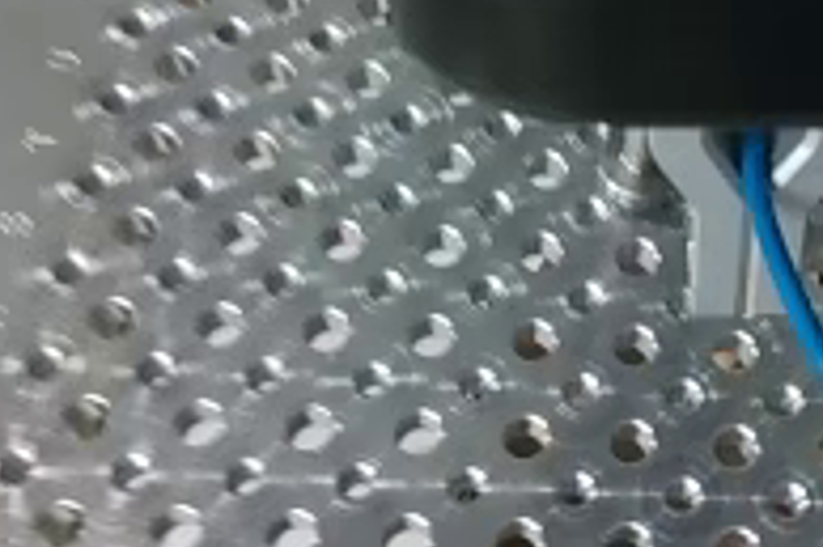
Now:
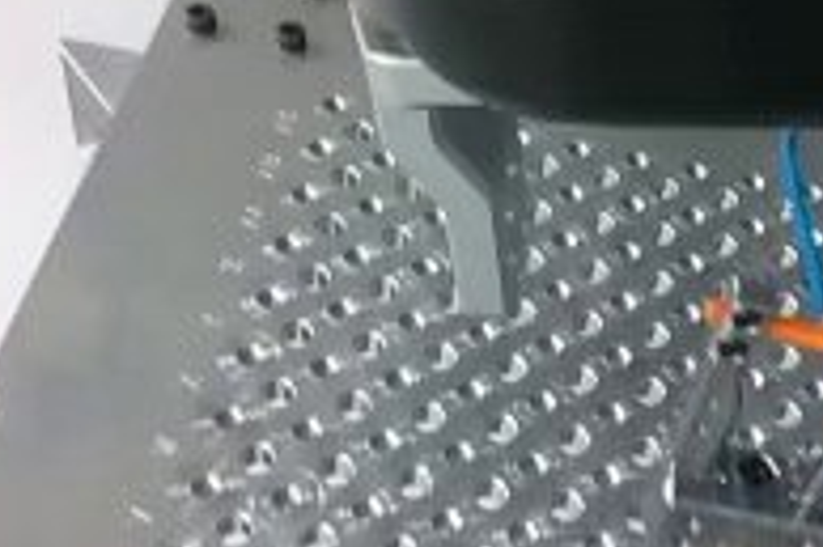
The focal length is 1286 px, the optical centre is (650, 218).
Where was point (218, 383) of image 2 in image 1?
out of view
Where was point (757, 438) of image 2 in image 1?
out of view
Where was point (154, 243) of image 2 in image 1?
out of view
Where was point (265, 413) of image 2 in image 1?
out of view
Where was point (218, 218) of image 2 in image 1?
out of view
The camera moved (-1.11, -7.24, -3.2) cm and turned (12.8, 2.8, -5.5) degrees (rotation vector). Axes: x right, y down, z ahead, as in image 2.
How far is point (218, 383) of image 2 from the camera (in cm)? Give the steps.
Match in image 1: out of view, so can't triangulate
Depth by eye ≈ 34.3 cm
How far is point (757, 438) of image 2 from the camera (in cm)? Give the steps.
Match in image 1: out of view, so can't triangulate
Depth by eye ≈ 36.6 cm
